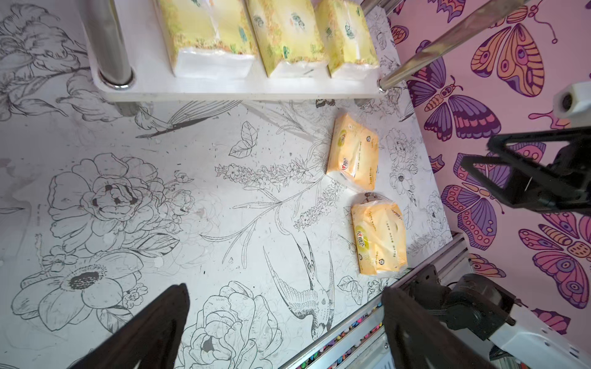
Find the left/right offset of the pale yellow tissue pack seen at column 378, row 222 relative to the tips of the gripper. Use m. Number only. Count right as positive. 0.174
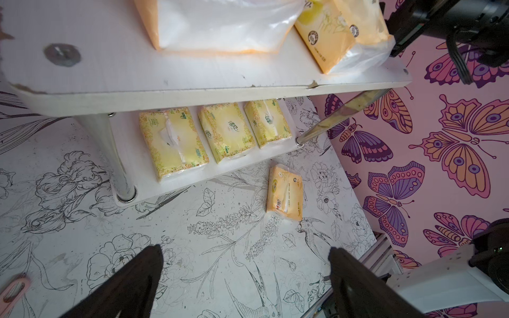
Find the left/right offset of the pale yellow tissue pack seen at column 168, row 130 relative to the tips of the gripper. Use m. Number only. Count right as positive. -0.144
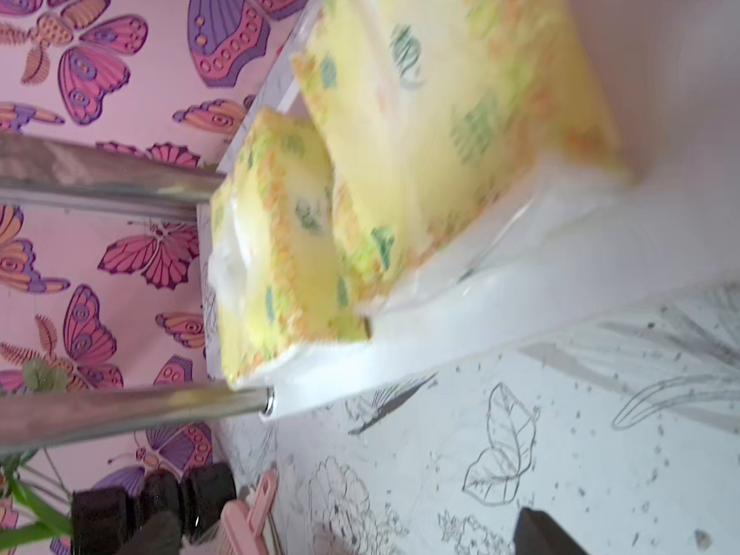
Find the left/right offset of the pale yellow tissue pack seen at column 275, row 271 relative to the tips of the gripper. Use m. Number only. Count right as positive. -0.036
